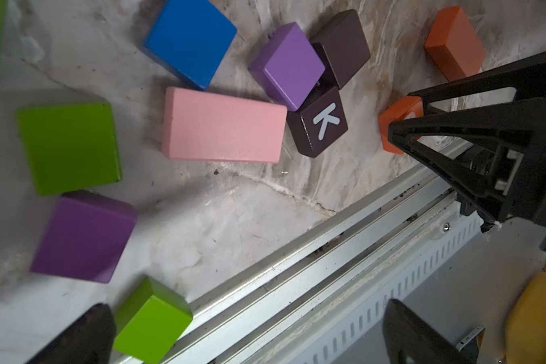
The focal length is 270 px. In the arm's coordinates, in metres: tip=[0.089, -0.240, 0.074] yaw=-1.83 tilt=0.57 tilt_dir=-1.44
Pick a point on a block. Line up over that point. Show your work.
Block: at (215, 127)
Going straight down, the gripper lands at: (187, 230)
Error right in the image ≈ 0.011 m
Error up in the image ≈ 0.055 m
Image right, in the arm's axes = (cos(yaw), sin(yaw)) = (cos(-1.83), sin(-1.83)) = (-0.256, -0.967)
Image up, in the arm's axes = (-sin(yaw), cos(yaw)) = (0.967, -0.256)
Move = error right × image right + error up × image up = 0.011 × (-0.256, -0.967) + 0.055 × (0.967, -0.256) = (0.050, -0.025) m
Goal = tip + move = (0.089, -0.240) + (0.050, -0.025) = (0.139, -0.265) m
Distance to move = √(0.050² + (-0.025)²) = 0.056 m
Lined up before the move (within 0.02 m)? 0.056 ≥ 0.02, so no
